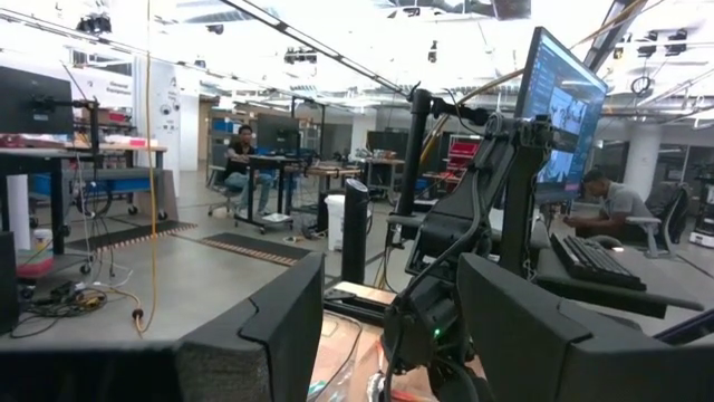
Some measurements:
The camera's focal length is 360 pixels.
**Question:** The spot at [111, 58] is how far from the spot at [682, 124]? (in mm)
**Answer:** 7870 millimeters

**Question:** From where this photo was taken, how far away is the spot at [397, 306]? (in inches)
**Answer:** 14.9 inches

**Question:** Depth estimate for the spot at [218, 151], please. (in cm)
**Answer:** 533.0 centimeters

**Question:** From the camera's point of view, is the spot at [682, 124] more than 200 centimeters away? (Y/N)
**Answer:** Y

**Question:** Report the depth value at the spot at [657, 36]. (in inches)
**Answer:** 175.1 inches

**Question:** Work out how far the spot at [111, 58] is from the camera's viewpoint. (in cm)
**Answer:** 488.8 centimeters

